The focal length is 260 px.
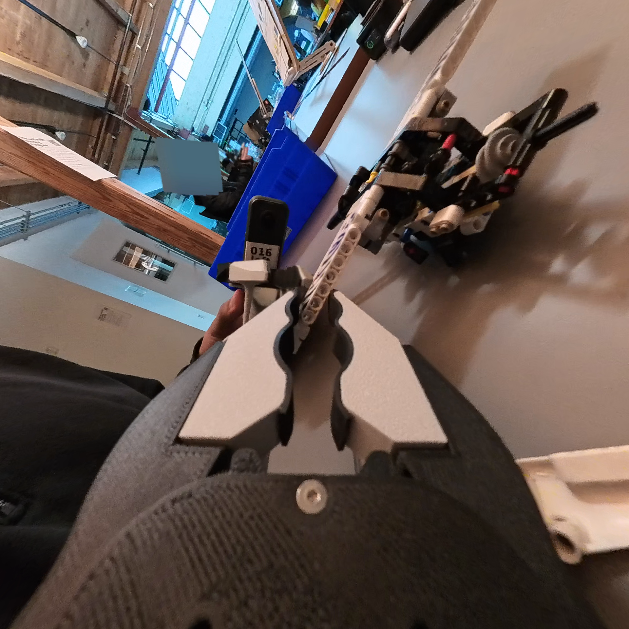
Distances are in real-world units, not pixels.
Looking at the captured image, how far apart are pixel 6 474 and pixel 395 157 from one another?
1.098ft

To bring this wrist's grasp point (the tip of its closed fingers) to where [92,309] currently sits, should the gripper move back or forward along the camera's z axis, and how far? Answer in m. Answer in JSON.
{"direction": "forward", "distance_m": 3.370}

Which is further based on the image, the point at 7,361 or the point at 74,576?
the point at 7,361

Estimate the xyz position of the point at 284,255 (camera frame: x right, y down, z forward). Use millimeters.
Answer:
(-56, -110, 490)

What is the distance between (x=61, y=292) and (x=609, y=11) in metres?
4.64

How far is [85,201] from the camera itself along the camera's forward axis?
1.56 m

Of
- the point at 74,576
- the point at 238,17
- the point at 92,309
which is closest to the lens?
the point at 74,576

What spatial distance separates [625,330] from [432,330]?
73 millimetres

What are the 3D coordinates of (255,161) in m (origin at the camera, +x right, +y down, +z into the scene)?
(-0.496, -1.291, 2.224)

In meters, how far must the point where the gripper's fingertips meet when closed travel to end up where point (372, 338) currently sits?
0.06

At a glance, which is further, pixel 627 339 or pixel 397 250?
pixel 397 250

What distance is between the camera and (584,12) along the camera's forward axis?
0.498 feet

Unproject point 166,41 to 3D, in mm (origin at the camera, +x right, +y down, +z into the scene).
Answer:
(-2633, -4867, 4709)

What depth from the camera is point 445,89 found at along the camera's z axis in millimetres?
134

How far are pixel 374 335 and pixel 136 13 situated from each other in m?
6.95

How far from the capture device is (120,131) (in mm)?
4944

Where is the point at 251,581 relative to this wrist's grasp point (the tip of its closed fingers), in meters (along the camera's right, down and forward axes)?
(-0.010, 0.055, -0.113)

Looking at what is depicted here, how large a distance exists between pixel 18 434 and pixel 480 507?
0.32 metres

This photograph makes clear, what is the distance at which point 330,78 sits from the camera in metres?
0.75

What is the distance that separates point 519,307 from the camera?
0.12m

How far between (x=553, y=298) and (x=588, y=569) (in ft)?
0.29

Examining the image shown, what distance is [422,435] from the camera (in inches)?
2.55

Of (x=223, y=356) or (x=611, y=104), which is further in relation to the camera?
(x=611, y=104)

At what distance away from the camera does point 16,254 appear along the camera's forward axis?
3.24 metres

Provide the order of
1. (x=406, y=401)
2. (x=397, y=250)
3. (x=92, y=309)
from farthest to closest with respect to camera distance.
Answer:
1. (x=92, y=309)
2. (x=397, y=250)
3. (x=406, y=401)

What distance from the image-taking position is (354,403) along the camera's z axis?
7.2 cm

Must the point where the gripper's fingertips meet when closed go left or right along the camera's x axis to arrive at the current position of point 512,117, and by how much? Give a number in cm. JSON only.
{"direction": "right", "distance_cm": 8.5}
